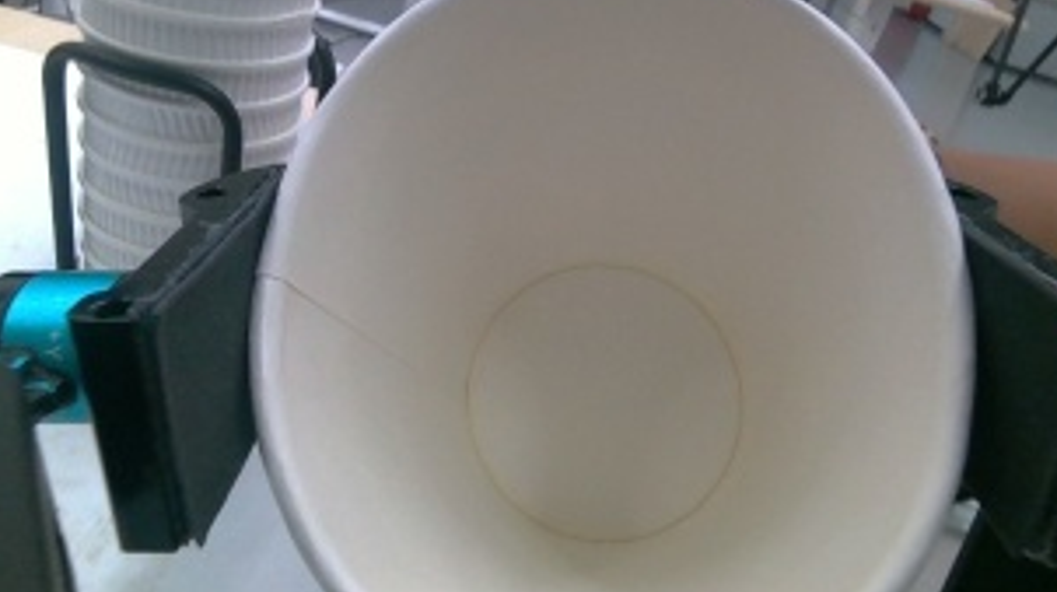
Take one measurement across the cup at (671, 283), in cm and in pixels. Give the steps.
Physical size ≈ 7.6 cm
Edges: (260, 283), (964, 283)
Size in the image = 964 − 260 = 704 px
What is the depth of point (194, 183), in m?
0.26
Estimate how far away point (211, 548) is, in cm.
24.0
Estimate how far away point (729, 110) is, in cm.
9.8
